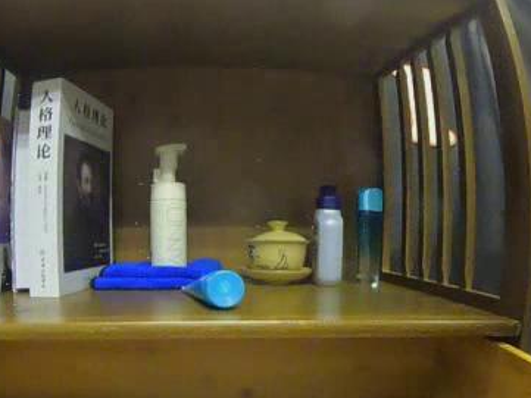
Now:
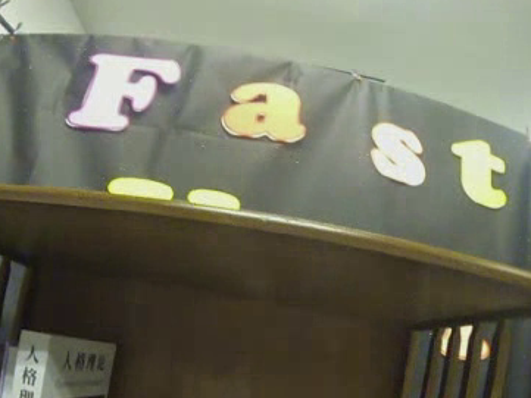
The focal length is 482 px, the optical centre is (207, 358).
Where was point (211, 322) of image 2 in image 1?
[194, 90]
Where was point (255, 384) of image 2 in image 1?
[247, 136]
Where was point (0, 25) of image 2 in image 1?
out of view
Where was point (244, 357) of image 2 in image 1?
[232, 115]
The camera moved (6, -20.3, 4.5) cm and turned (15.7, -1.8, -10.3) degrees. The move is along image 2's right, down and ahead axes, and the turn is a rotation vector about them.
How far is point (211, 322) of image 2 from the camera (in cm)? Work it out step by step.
Match in image 1: (194, 90)
Lens distortion: too large to triangulate
Depth ≈ 63.7 cm
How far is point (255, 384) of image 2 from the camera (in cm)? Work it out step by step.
Match in image 1: (247, 136)
Lens distortion: too large to triangulate
Depth ≈ 63.5 cm
